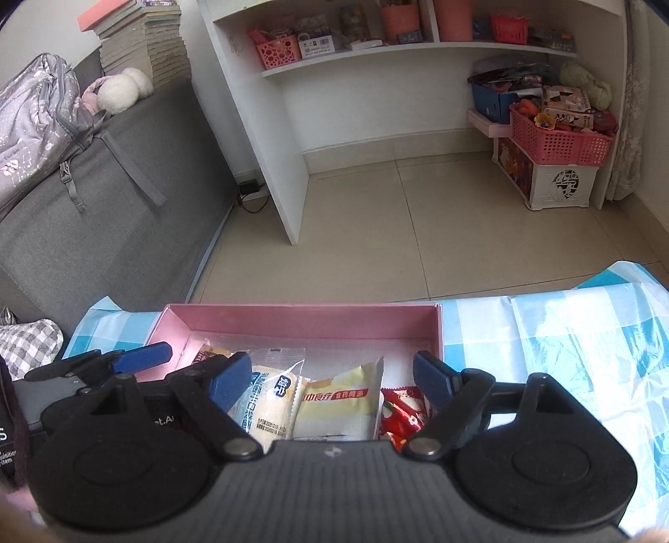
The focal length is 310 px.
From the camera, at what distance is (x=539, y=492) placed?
1.42 inches

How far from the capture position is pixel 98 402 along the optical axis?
0.206 feet

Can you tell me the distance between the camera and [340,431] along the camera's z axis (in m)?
0.17

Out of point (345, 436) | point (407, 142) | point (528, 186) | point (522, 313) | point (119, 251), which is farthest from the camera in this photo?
point (407, 142)

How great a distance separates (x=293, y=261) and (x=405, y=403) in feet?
2.24

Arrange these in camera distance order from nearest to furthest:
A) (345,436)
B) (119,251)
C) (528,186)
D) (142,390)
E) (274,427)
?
(142,390) < (345,436) < (274,427) < (119,251) < (528,186)

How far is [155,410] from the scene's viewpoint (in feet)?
0.24

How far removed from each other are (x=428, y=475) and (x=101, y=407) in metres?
0.08

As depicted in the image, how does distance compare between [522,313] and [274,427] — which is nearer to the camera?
[274,427]

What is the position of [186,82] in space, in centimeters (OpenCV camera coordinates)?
(-44.5, -62.3, 73.2)

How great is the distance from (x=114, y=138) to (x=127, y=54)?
1.040 feet

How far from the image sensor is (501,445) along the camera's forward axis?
51 millimetres

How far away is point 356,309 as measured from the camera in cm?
22.4

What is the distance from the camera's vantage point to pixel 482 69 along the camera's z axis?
0.76 meters

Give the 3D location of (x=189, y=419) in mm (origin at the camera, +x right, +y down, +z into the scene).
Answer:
(-35, 34, 67)

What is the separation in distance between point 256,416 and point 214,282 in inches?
27.78

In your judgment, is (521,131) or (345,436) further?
(521,131)

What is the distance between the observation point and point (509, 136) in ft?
2.44

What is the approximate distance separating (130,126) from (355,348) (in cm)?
68.6

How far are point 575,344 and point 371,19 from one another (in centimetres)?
93.3

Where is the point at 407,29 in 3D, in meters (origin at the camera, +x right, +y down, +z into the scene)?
(0.207, -0.695, 0.614)

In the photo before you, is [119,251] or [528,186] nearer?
[119,251]

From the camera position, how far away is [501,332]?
22.7 cm
